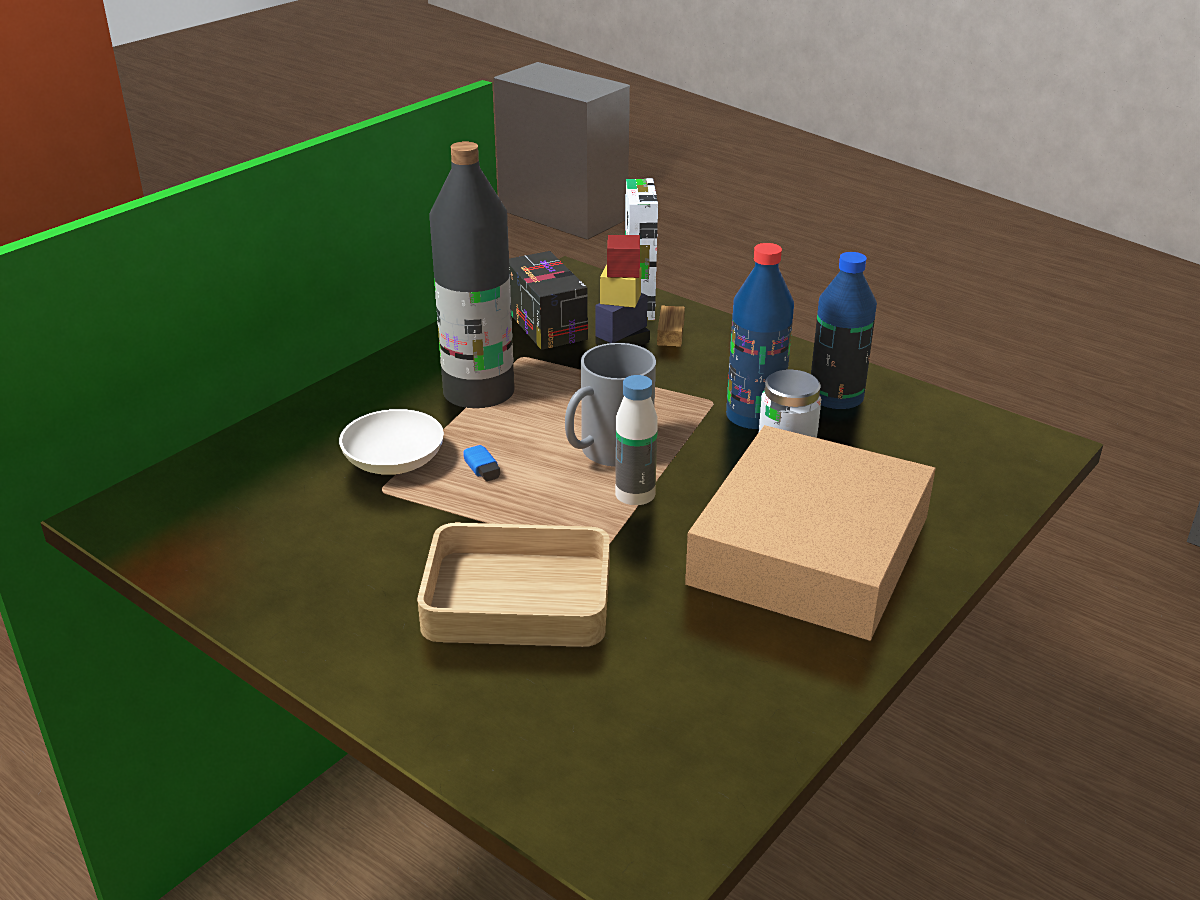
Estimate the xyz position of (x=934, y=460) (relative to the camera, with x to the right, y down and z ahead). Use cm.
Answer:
(37.9, 1.2, 143.6)

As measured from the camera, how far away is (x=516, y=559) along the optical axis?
1280mm

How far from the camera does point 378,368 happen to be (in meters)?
1.609

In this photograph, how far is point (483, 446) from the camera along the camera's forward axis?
4.694 ft

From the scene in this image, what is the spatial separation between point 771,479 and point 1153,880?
1.122m

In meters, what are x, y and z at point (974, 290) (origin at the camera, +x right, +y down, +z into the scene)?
(1.071, -0.456, 3.621)

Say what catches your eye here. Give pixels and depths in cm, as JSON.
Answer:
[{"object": "block", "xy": [620, 320], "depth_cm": 162.2}, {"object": "mug", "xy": [605, 396], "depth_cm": 137.6}]

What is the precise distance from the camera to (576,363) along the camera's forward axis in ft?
5.318

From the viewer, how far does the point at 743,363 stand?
1.451 meters

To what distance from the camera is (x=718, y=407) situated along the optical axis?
1.531m

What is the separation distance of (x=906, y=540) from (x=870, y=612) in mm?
108

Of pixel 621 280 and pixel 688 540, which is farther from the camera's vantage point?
pixel 621 280

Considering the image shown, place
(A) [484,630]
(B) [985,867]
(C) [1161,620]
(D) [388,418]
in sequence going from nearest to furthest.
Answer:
(A) [484,630]
(D) [388,418]
(B) [985,867]
(C) [1161,620]

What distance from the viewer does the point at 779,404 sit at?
1377 millimetres

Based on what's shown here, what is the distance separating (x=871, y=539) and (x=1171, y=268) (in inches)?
117.34

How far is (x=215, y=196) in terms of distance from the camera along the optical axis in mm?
1540

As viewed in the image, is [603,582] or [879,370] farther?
[879,370]

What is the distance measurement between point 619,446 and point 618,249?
34.4 centimetres
